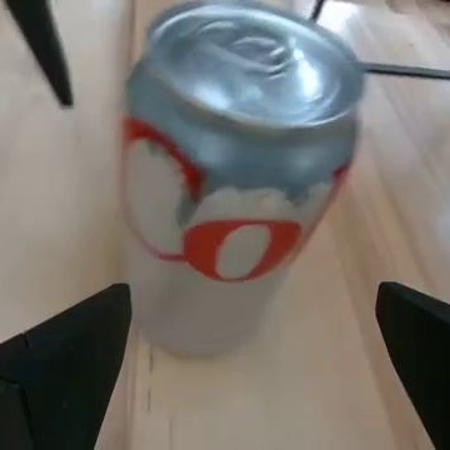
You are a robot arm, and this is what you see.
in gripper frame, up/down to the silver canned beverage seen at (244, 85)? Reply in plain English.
Shift 2.1 inches up to line up.

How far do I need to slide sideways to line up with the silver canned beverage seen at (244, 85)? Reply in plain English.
I'd say 0.2 inches to the left.

